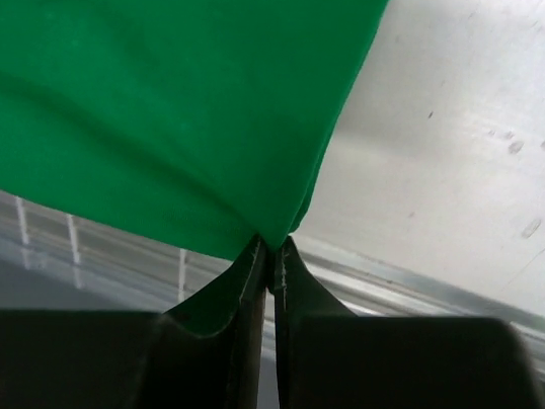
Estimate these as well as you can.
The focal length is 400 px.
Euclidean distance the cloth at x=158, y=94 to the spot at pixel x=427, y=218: 0.17 m
